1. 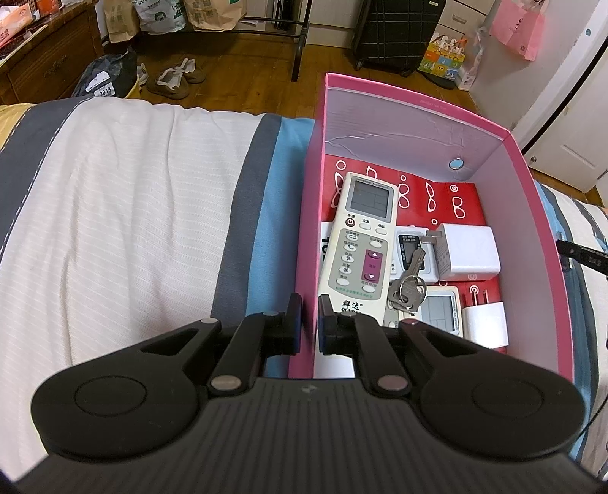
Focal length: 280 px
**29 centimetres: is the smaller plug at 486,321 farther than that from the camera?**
no

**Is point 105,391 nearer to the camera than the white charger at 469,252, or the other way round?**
That's point 105,391.

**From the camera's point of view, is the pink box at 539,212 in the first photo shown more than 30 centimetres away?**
no

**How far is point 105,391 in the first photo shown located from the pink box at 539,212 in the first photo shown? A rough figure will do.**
Straight line: 30 centimetres.

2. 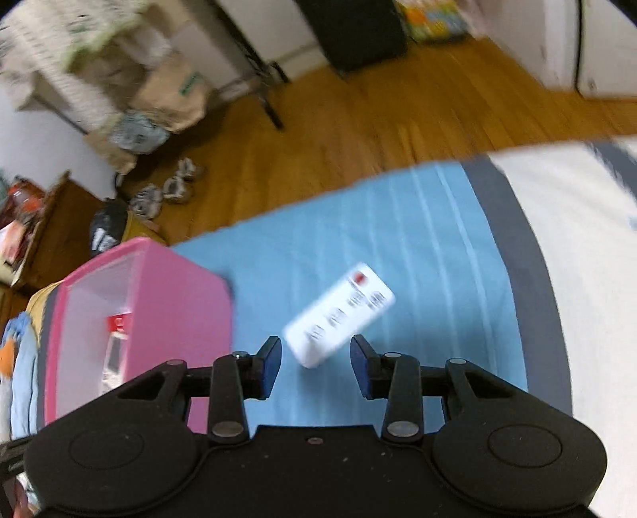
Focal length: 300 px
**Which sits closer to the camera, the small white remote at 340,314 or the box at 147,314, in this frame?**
Should be the box.

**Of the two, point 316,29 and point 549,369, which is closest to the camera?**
Looks like point 549,369.

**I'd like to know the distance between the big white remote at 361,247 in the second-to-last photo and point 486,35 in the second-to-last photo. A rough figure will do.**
Somewhere around 171 centimetres.

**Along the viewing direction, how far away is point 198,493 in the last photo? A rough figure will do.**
4 centimetres, roughly.

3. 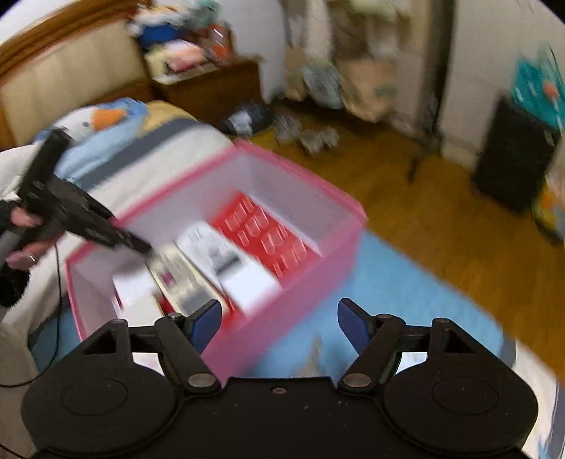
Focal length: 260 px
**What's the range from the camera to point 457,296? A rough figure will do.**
30 centimetres from the camera.

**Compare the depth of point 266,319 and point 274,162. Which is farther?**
Point 274,162 is more distant.

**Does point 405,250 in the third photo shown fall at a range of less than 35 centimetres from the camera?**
no

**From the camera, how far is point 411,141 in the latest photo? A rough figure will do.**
Around 132 centimetres.

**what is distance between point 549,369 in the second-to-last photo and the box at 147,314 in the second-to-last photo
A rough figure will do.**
Just about 27 centimetres.

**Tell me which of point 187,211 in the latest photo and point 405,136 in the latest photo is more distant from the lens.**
Point 405,136 in the latest photo is farther.

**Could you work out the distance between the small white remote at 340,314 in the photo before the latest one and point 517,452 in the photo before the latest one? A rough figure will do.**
Around 18 centimetres.

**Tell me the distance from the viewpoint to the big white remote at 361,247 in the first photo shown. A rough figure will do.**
Its depth is about 22 centimetres.

